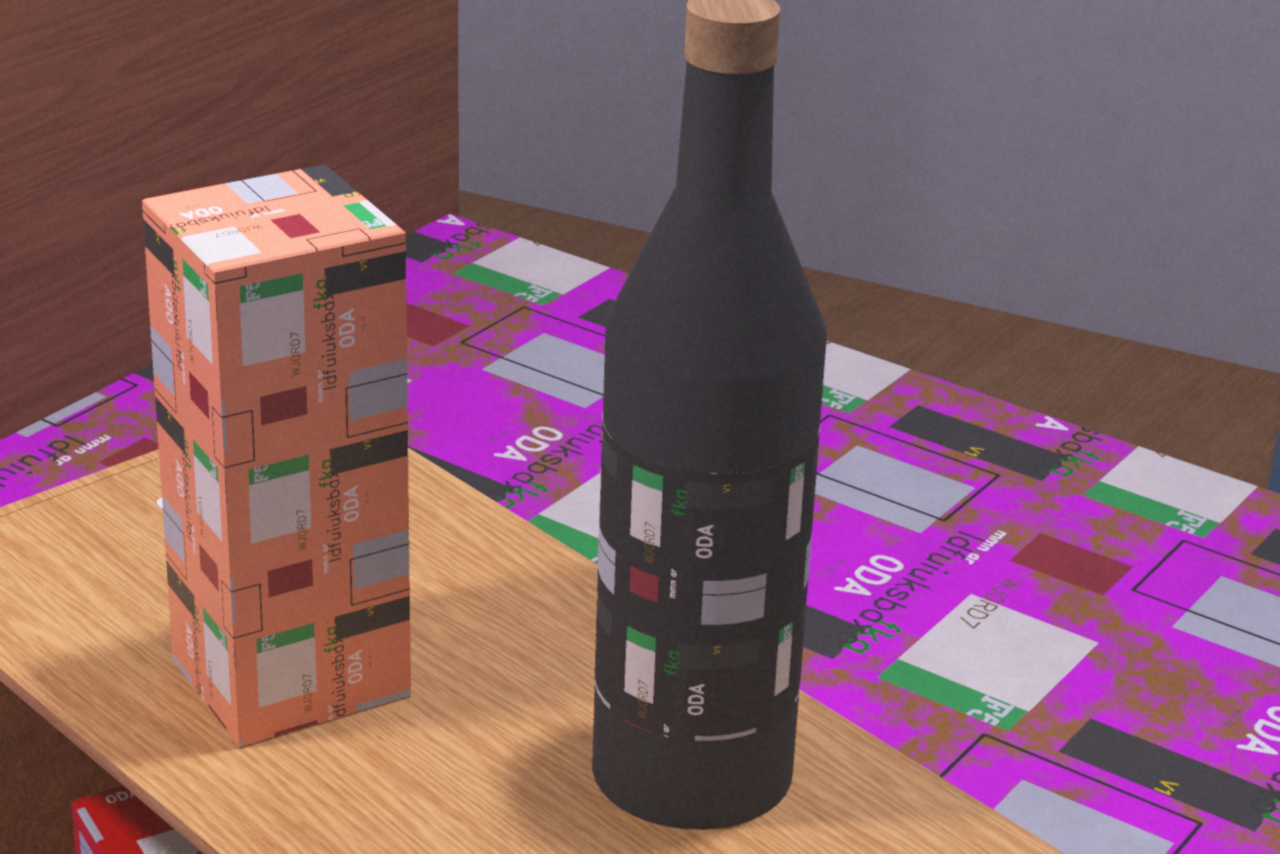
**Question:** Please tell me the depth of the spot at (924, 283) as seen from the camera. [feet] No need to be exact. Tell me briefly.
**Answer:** The spot at (924, 283) appears at a camera distance of 13 ft.

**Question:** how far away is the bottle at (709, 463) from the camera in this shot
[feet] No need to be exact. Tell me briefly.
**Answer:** Looking through the camera, the bottle at (709, 463) is about 3 ft away.

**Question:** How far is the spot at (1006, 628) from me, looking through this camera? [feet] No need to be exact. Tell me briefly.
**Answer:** The camera is separated from the spot at (1006, 628) by 5 ft.

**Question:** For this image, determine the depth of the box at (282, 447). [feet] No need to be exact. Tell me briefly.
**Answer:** Relative to the camera, the box at (282, 447) sits at a depth of 3 ft.

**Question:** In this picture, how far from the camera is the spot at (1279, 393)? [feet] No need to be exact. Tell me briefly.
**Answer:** The camera sees the spot at (1279, 393) at a depth of 12 ft.

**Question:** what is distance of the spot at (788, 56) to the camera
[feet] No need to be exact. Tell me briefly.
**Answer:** In this image, the depth of the spot at (788, 56) is roughly 13 ft.

